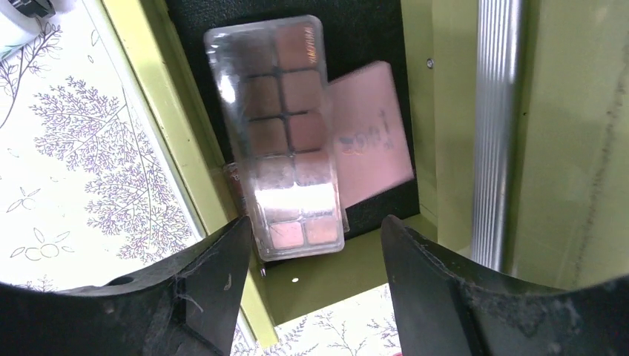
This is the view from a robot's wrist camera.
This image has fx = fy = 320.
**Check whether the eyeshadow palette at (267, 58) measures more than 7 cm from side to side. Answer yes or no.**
No

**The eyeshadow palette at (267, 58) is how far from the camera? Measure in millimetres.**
~148 mm

